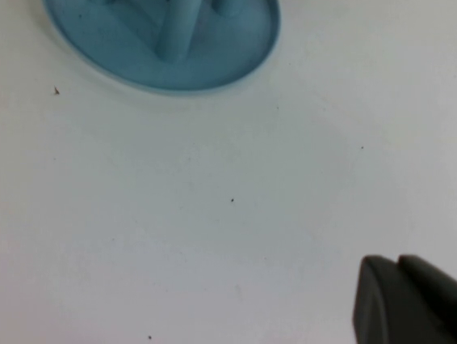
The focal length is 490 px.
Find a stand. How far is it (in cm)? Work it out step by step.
Pixel: (145, 65)
Opposite edges: (52, 23), (279, 23)
Span in pixels = 279 − 52 = 227 px
Physical span ≈ 17.9 cm
Distance from the camera = focal length × physical span / span in pixels = 490 × 17.9 / 227 = 38.6 cm
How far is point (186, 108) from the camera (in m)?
0.354
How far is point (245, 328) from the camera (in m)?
0.296
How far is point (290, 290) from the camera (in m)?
0.314
